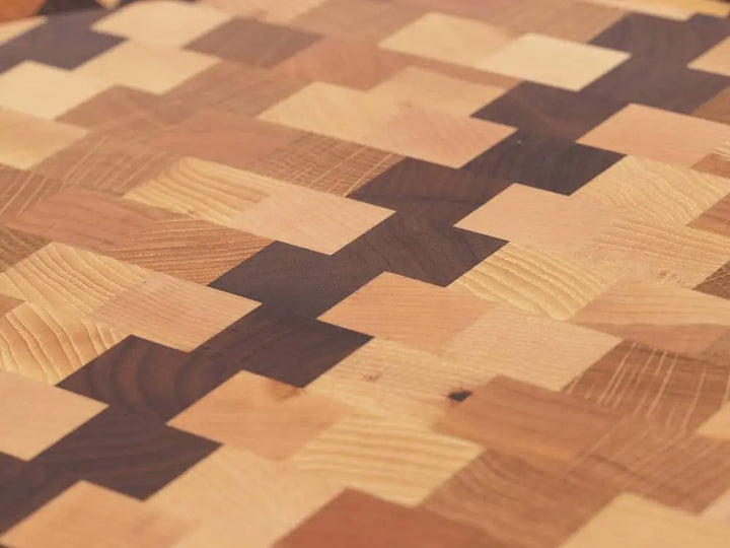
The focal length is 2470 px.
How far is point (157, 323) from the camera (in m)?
0.716
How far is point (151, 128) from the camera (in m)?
0.842
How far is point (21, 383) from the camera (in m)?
0.692
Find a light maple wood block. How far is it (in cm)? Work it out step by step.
Position in the image: (386, 458)
Edge pixels: (293, 456), (476, 456)
Size in the image = 476 - 293 = 183 px
True size ≈ 4.8 cm
Depth = focal length * true size / size in the image = 2470 * 4.8 / 183 = 64.8 cm
